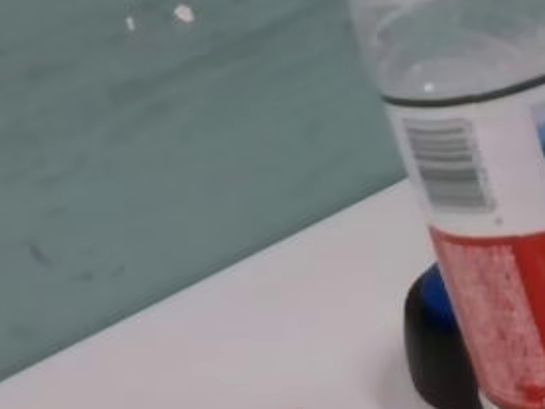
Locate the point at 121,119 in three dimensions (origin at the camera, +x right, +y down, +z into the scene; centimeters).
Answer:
(-7.1, -4.0, 55.3)

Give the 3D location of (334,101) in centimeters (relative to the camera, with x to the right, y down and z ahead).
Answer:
(3.2, -5.2, 59.9)

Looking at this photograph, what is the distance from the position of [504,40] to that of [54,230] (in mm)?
322

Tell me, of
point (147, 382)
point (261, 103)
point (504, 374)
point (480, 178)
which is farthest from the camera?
point (261, 103)

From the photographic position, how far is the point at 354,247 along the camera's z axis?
0.56 m

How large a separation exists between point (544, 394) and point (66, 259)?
11.81 inches

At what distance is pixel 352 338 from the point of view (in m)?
0.47

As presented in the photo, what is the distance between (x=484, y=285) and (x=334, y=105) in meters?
0.31

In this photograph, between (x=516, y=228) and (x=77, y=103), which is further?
(x=77, y=103)

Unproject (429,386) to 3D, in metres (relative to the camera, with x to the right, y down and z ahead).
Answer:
(0.053, 0.061, 0.400)

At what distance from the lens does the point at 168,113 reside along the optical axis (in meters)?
0.56

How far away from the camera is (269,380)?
1.514 feet

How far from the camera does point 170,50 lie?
21.93 inches

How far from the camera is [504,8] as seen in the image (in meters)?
0.27

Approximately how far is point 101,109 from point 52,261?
74 millimetres

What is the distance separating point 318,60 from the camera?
0.59 meters

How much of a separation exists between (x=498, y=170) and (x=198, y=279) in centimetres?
31.8

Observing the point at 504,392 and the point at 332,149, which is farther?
the point at 332,149

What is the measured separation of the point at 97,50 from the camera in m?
0.54

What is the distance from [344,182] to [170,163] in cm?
9.6

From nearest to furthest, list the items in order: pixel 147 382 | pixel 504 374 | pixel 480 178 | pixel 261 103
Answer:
1. pixel 480 178
2. pixel 504 374
3. pixel 147 382
4. pixel 261 103

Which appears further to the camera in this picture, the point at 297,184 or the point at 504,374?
the point at 297,184

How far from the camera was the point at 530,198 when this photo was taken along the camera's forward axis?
11.15 inches
